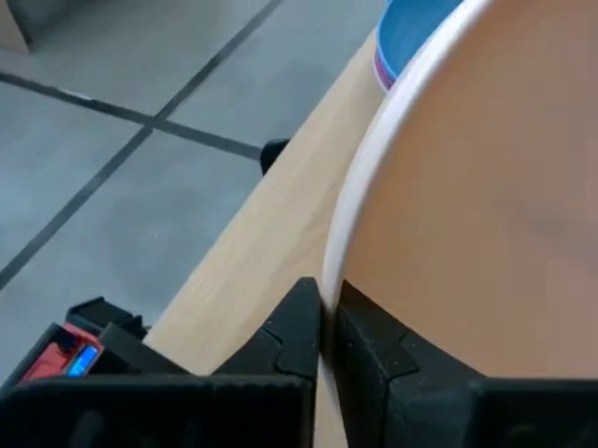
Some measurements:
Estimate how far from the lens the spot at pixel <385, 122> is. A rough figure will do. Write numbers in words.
nine centimetres
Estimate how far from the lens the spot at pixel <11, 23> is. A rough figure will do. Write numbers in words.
two hundred thirty-seven centimetres
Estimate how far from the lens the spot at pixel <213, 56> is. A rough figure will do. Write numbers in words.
two hundred twenty-two centimetres
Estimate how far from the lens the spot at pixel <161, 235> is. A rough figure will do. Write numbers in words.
one hundred fifty-three centimetres
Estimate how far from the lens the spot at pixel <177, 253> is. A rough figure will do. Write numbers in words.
one hundred forty-seven centimetres
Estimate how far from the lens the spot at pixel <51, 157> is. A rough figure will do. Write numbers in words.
one hundred eighty-seven centimetres
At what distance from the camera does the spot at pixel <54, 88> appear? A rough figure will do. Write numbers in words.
two hundred twenty-two centimetres
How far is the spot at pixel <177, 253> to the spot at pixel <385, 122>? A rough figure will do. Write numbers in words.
one hundred forty-seven centimetres
